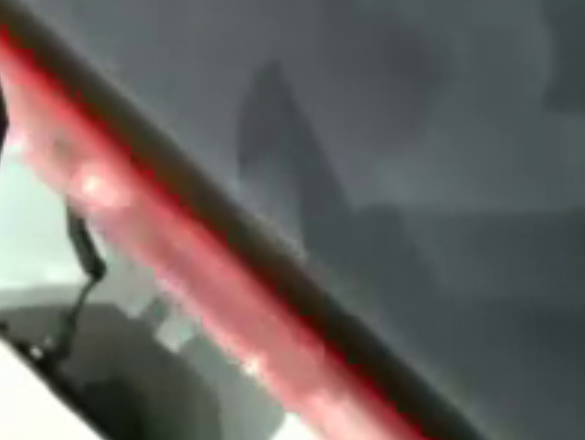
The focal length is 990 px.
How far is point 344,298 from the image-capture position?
0.217 meters

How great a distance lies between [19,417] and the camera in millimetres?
989

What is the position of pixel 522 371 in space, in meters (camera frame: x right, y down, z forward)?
(0.049, 0.032, 0.211)

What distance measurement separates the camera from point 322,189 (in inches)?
8.64

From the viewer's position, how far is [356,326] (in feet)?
0.708

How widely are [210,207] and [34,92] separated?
0.158ft

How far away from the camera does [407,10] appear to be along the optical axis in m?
0.221

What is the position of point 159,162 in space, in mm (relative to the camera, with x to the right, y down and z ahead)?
(-30, -13, 224)

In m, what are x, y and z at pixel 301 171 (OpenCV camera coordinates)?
(0.002, -0.011, 0.220)

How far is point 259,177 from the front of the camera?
22.1cm

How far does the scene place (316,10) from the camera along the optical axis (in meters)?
0.223

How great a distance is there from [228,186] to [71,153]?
37mm

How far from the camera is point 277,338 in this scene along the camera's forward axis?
21.7 cm

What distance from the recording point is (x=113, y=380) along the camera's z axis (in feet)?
3.231
